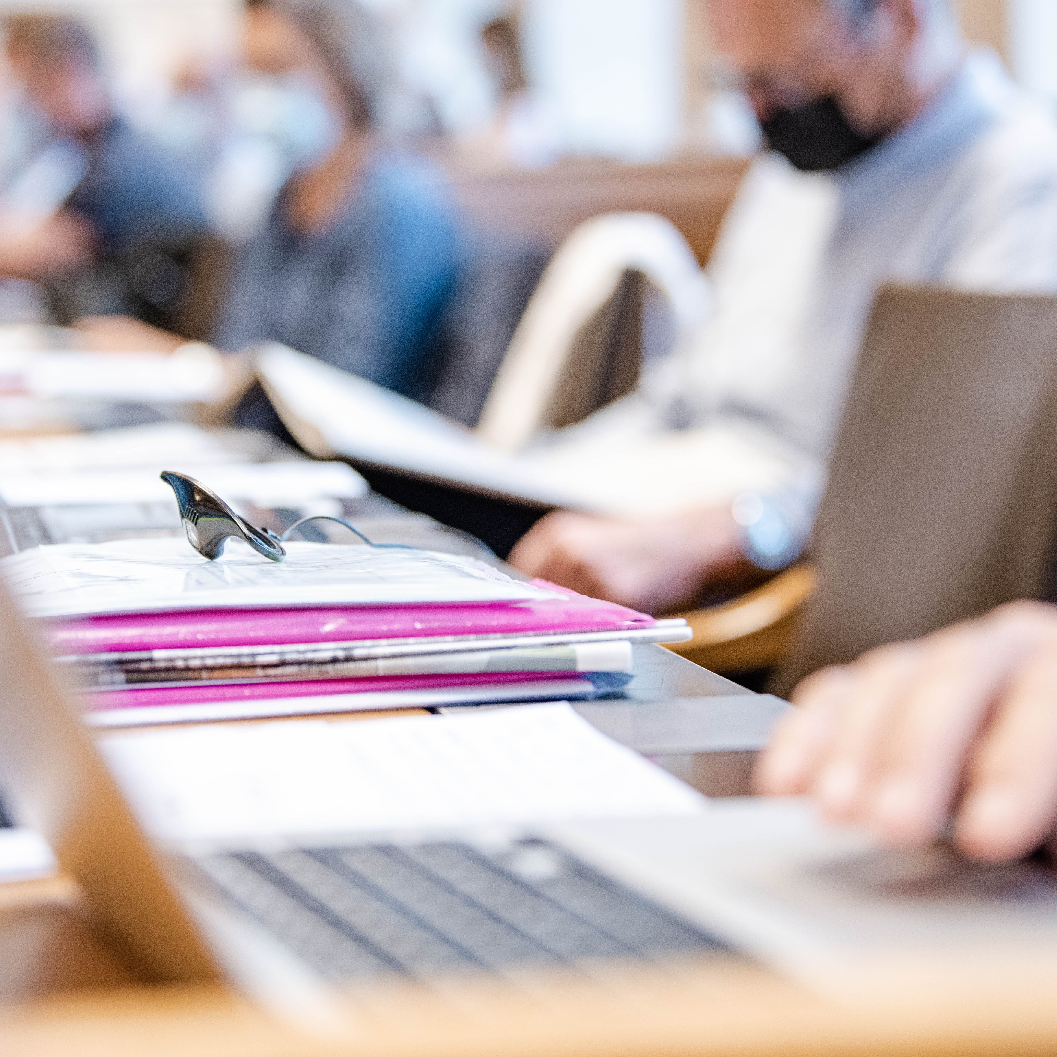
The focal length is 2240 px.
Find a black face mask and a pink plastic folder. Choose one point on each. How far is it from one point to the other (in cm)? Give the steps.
Black face mask: pixel (815, 135), depth ≈ 173.6 cm
Pink plastic folder: pixel (341, 623), depth ≈ 77.7 cm
Gap in the image plane ≈ 52.3 cm
Depth gap = 173.6 − 77.7 = 95.9 cm
Distance = √(gap in the image plane² + depth gap²) = √(52.3² + 95.9²) = 109.2 cm
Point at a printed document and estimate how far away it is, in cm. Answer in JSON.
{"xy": [387, 774], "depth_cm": 67.4}
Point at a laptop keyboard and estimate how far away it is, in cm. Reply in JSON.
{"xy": [447, 908], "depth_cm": 57.2}
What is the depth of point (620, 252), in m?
1.93
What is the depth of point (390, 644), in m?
0.77
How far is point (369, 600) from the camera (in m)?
0.78
